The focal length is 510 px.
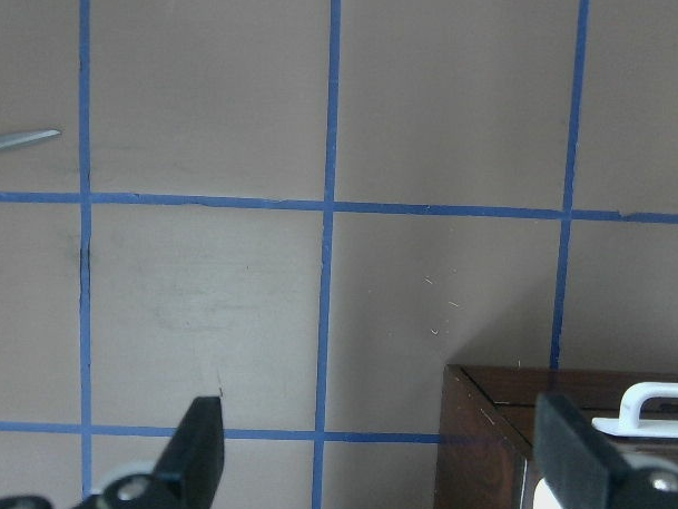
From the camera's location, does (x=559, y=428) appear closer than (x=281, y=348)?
Yes

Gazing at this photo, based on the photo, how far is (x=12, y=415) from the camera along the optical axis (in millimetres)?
518

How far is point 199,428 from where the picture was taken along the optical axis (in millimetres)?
127

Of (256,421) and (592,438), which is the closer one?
(592,438)

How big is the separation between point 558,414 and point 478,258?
403 millimetres

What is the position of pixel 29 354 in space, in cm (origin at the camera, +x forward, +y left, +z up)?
(51.5, 31.1, -10.1)

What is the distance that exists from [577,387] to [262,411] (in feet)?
1.017

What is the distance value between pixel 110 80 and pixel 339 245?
0.278 m

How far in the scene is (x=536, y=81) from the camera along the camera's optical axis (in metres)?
0.521

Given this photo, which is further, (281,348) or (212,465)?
(281,348)

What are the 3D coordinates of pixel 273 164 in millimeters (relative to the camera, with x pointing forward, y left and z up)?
(519, 66, 91)

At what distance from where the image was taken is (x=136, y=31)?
51.1 centimetres

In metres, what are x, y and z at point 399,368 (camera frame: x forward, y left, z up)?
(0.527, -0.062, -0.116)

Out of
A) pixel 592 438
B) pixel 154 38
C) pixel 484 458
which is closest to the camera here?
pixel 592 438

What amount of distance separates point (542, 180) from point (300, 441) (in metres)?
0.363

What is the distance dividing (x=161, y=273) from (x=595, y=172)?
1.478 ft

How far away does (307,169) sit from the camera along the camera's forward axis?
20.44 inches

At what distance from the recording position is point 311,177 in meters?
0.519

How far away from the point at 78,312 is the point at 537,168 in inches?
19.08

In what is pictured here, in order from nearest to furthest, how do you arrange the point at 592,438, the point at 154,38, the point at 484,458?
the point at 592,438
the point at 484,458
the point at 154,38

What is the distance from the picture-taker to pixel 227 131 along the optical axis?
0.517m

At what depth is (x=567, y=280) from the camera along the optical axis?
0.528 meters

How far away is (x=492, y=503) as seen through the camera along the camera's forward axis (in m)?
0.404
